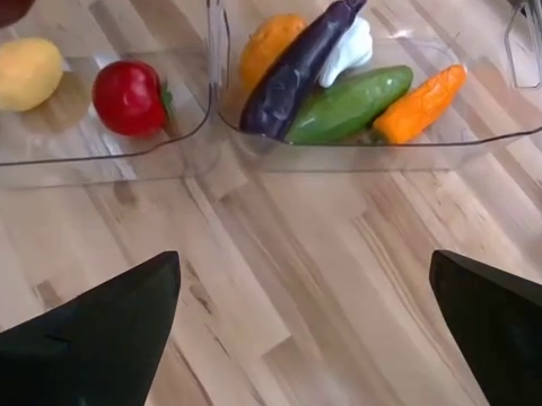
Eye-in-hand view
Which lies at the greater depth: the eggplant at (298, 68) or the spot at (213, 155)?

the spot at (213, 155)

How far is the spot at (140, 321) from me, looking through this camera? Round it.

~8 centimetres

Length of the straight line joining the spot at (525, 210) and the eggplant at (298, 68)? Round it.

~26 centimetres

How far back from the lens is the spot at (480, 308)? Round it.

~8 centimetres

What distance is the spot at (59, 134) from the camera at? Round it.

~38 centimetres

I'd like the distance from the camera to the spot at (388, 193). Round it.

~36 centimetres

